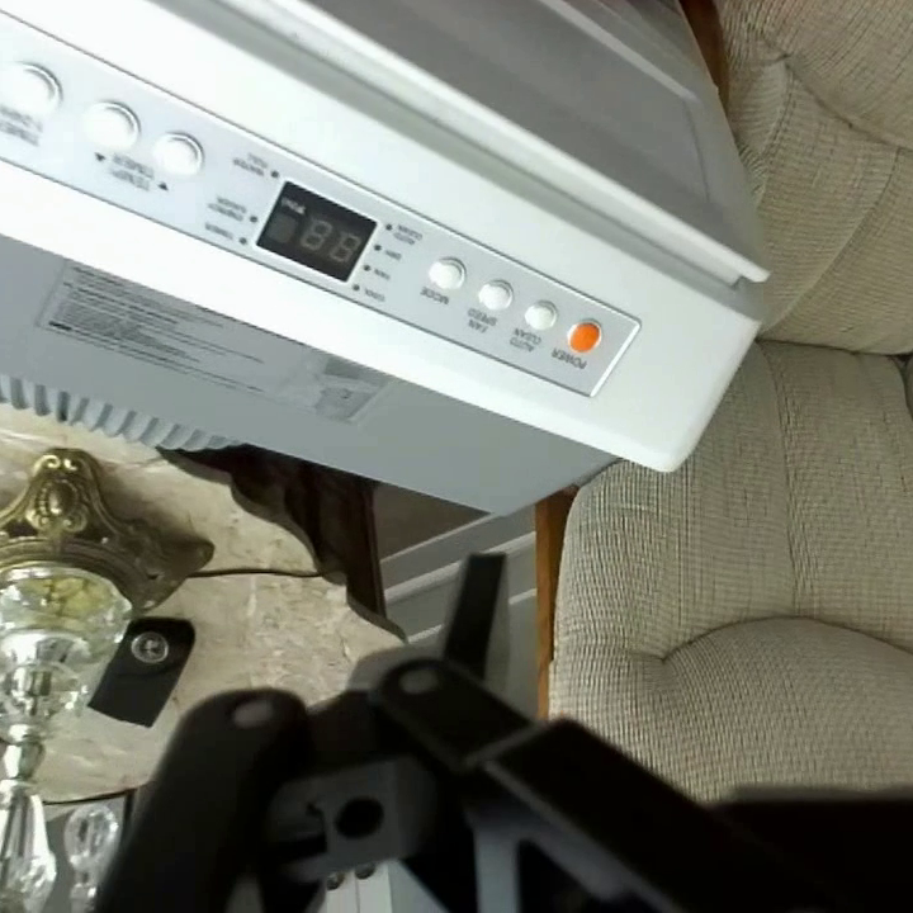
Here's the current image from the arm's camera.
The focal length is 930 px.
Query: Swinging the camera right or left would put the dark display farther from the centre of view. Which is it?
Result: right
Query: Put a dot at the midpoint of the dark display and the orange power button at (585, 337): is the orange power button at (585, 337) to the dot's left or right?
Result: right
